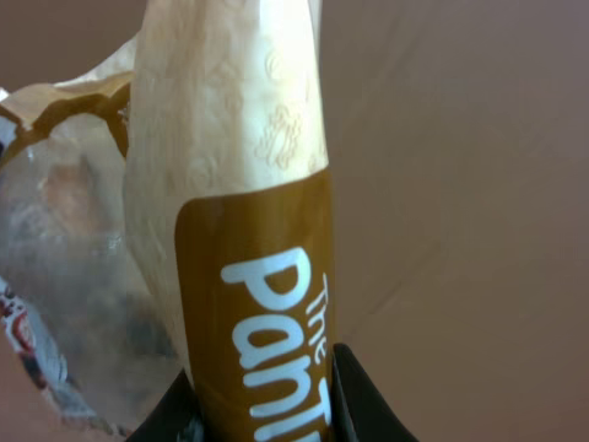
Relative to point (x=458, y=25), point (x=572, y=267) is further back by 6 cm.
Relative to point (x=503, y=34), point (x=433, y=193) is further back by 7 cm.
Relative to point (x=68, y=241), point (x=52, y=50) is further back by 31 cm.
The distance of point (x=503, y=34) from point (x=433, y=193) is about 13 cm.
